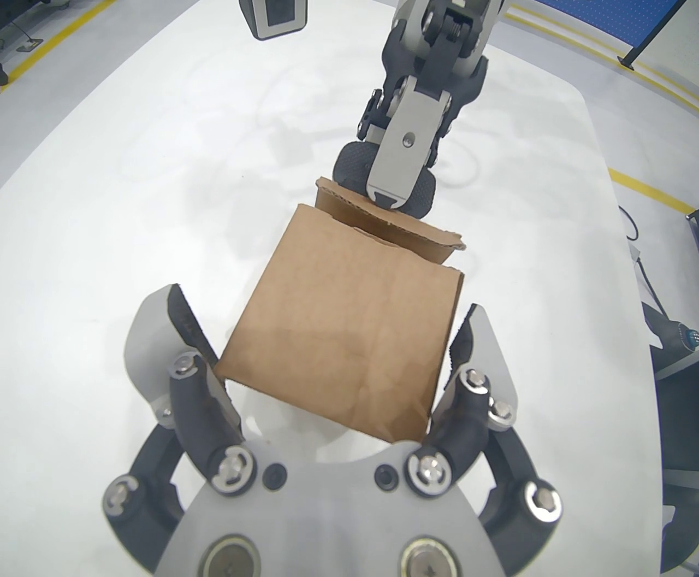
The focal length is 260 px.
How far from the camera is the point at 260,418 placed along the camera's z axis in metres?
0.15

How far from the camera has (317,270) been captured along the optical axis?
108mm

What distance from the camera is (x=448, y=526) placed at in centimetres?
4.8

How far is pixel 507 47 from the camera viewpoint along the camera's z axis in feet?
5.36

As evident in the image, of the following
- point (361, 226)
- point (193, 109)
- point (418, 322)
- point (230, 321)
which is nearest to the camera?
point (418, 322)

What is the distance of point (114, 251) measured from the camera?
180mm

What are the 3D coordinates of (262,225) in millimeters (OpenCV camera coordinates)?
(-56, -53, 206)

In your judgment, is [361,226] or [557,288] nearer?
[361,226]

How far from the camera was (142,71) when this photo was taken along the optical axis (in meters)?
0.25

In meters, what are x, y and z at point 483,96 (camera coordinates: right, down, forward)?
(0.197, -0.258, 0.328)

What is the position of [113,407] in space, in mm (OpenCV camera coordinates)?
(-127, 66, 144)

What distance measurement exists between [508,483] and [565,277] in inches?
9.82

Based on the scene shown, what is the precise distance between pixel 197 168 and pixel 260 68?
6.31 inches

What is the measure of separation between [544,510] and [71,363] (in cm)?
22.9

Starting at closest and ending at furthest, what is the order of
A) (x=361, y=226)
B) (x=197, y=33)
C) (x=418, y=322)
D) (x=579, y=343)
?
(x=418, y=322), (x=361, y=226), (x=579, y=343), (x=197, y=33)

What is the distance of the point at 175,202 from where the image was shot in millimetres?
202

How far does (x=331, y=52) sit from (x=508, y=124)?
239mm

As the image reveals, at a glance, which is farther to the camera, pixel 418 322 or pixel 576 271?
pixel 576 271

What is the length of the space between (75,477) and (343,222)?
0.20 m

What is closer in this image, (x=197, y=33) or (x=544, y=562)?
(x=544, y=562)

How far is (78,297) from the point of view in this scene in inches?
6.47

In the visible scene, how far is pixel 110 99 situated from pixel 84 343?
24.2cm

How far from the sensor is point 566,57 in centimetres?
172.7
